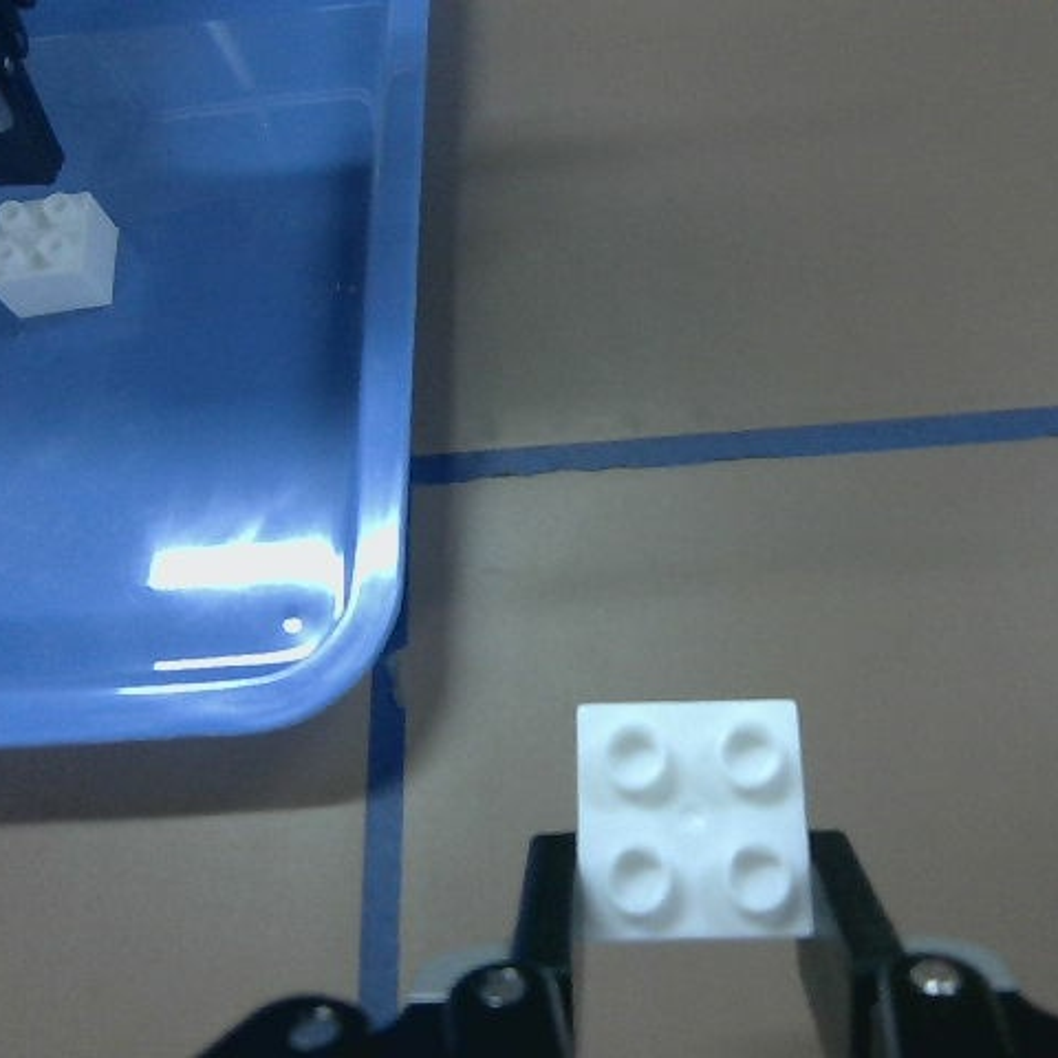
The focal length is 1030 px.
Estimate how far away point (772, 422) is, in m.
0.306
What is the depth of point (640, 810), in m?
0.143
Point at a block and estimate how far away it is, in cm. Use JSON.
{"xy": [693, 832], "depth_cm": 14.2}
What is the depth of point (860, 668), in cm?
27.3
